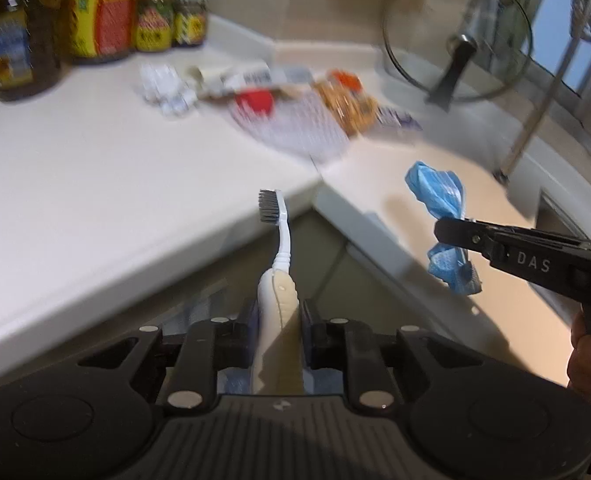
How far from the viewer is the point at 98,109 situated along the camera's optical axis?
12.04 inches

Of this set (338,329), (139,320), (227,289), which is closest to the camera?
(338,329)

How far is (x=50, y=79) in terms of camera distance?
303 mm

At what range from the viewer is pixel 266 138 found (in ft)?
1.08

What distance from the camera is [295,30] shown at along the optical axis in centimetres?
42.6

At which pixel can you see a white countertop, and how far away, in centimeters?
(70,194), 22.0 centimeters

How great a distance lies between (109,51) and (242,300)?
42.5 cm

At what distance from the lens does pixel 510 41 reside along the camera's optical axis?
553 millimetres

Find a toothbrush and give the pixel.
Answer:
(279, 256)

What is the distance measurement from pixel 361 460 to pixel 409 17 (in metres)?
0.83

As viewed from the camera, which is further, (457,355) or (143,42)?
(143,42)

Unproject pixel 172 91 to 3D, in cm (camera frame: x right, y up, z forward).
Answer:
(-13.4, 16.2, 31.3)

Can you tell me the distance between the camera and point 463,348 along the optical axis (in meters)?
0.08

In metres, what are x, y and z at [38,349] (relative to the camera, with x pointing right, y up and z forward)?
(-0.173, -0.078, 0.162)

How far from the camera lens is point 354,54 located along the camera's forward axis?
0.55m

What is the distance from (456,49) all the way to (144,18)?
1.855 feet

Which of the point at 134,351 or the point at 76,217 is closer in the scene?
the point at 134,351

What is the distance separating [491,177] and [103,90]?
1.915 ft

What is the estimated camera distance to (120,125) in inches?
11.63
